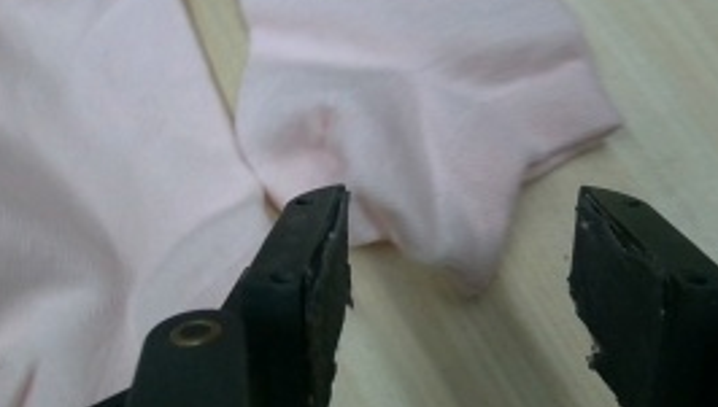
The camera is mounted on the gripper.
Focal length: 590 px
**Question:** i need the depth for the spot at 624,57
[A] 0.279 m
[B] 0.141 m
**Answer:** [B]

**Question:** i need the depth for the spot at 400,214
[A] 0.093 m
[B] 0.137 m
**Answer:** [B]

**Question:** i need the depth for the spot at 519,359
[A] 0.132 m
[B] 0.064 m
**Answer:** [A]

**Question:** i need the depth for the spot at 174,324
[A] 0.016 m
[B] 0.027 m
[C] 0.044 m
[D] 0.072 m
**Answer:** [D]

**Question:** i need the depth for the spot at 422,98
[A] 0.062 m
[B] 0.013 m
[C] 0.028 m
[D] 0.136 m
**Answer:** [D]

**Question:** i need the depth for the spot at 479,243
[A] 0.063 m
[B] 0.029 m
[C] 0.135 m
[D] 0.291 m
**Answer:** [C]

